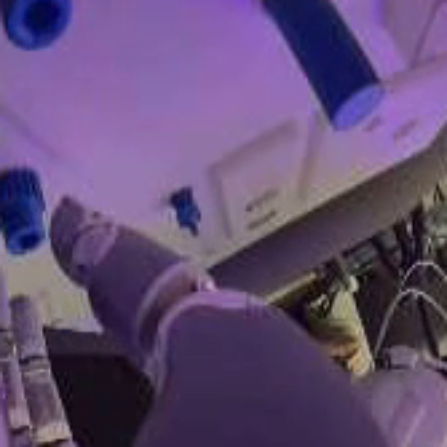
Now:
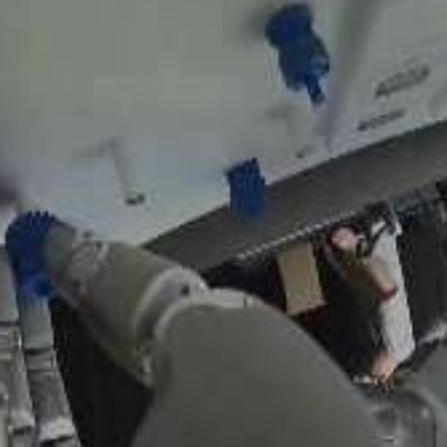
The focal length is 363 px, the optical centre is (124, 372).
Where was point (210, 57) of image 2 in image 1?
[138, 221]
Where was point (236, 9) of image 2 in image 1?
[146, 201]
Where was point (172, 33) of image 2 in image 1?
[117, 217]
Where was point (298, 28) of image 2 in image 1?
[178, 203]
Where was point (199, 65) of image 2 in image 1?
[133, 225]
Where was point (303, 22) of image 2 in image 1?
[180, 199]
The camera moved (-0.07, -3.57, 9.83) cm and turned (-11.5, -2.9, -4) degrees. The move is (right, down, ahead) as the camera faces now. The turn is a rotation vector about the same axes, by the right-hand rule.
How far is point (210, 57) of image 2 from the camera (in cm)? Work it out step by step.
In image 1: (138, 221)
Lens distortion: too large to triangulate
Estimated depth ≈ 9.0 cm
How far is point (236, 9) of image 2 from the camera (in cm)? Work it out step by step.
In image 1: (146, 201)
Lens distortion: too large to triangulate
Estimated depth ≈ 7.2 cm
